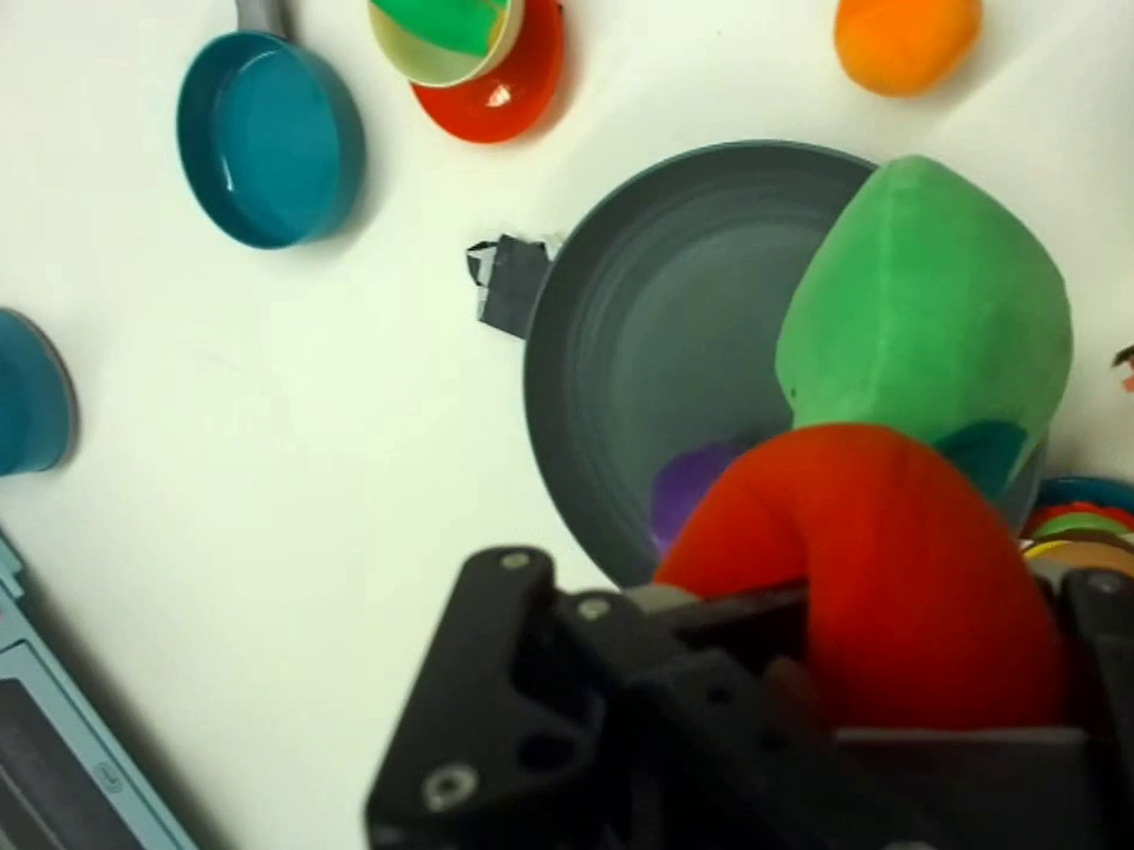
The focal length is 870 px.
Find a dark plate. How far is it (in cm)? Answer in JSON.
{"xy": [678, 267], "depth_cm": 42.9}
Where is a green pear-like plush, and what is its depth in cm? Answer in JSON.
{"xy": [925, 346], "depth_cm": 17.4}
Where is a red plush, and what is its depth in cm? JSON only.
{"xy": [841, 509], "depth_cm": 13.4}
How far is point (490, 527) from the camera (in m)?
0.523
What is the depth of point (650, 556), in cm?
13.5
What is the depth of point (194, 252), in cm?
54.6
